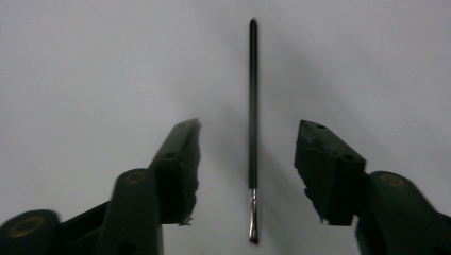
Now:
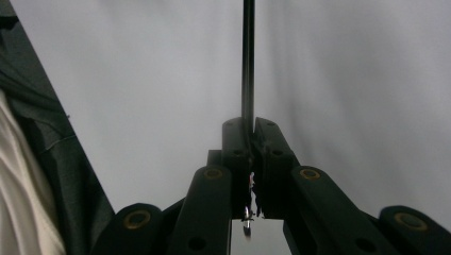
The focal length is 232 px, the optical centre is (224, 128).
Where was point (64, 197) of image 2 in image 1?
out of view
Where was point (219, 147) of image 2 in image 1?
hidden
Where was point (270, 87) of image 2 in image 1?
hidden
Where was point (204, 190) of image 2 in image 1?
on the gripper
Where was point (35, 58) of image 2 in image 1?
out of view
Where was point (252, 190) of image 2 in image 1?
on the gripper
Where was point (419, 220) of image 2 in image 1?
on the gripper
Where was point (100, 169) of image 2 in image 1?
out of view
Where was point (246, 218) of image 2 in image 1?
on the gripper
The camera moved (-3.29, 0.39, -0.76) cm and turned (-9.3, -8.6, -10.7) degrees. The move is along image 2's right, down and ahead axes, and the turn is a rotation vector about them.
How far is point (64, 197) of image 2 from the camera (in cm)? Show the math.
Same point in image 1: out of view, so can't triangulate
Estimated depth ≈ 25.0 cm
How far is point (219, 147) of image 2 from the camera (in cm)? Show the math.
Same point in image 1: hidden, so can't triangulate
Estimated depth ≈ 17.2 cm
